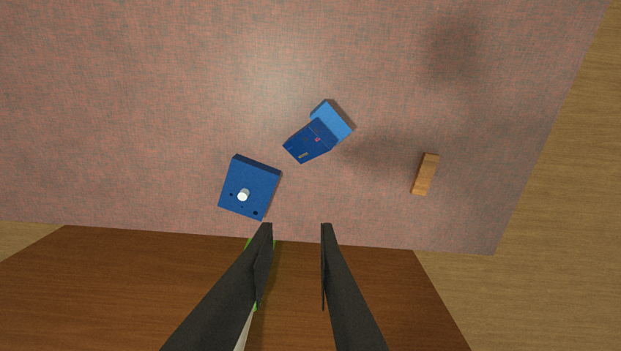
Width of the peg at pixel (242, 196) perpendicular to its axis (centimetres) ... 1.7
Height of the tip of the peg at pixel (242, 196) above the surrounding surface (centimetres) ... 1.9
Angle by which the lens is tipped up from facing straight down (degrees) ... 22
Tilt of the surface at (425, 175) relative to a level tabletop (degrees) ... 0
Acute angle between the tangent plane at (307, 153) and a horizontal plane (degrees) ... 46
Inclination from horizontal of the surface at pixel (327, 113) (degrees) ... 0
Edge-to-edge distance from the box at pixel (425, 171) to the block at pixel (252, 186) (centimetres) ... 26.2
